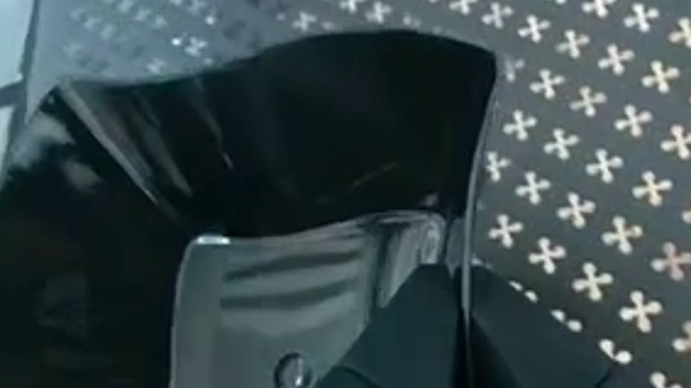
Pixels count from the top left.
camera-nearest of pixel x=509, y=313 and pixel x=523, y=132:
pixel x=509, y=313
pixel x=418, y=337 depth value (inches):
3
est. distance pixel x=79, y=1 to pixel x=418, y=337 (inches):
10
camera range to pixel x=79, y=1 (inches):
11
depth difference (pixel x=601, y=223 farther than pixel x=518, y=350) (inches):
3
Euclidean distance pixel x=416, y=279 to pixel x=518, y=350 (inches):
1
pixel x=416, y=279 z distance from camera (inches):
4
